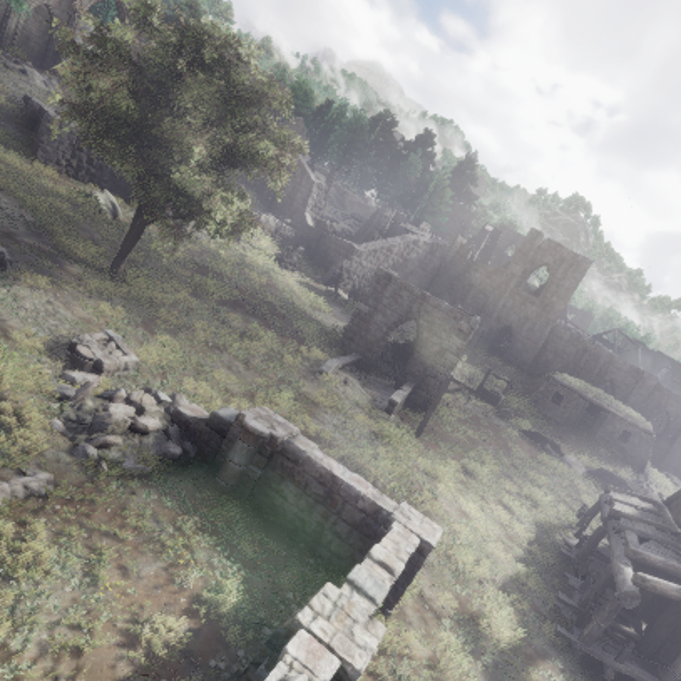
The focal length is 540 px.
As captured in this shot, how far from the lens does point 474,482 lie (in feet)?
76.1

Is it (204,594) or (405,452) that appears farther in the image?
(405,452)

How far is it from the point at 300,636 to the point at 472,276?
1674 inches

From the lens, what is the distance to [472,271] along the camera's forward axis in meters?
47.1

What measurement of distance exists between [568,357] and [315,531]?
1489 inches

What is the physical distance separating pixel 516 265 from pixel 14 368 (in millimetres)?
39949

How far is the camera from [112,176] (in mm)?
31470

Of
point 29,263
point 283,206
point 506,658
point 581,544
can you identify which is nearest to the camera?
point 506,658

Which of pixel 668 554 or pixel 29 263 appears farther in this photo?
pixel 29 263

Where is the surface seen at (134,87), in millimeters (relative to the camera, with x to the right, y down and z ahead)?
(-6348, -7876, 18725)

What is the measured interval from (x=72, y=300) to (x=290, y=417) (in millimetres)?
7936

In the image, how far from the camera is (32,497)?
1091cm

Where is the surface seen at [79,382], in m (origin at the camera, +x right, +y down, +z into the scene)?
(-6.59, 1.16, 14.59)

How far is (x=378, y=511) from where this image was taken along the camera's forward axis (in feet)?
42.3

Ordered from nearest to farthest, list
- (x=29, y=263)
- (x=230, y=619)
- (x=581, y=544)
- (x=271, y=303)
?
(x=230, y=619)
(x=29, y=263)
(x=581, y=544)
(x=271, y=303)

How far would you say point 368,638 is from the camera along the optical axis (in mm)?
8218

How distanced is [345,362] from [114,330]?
1044 centimetres

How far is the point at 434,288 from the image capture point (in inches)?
1888

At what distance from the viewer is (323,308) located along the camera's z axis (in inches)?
1397

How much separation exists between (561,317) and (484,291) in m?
31.4

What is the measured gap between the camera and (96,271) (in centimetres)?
2190

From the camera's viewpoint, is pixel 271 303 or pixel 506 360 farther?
pixel 506 360

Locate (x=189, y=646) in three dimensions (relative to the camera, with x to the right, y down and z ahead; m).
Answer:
(-2.67, 5.52, 9.50)
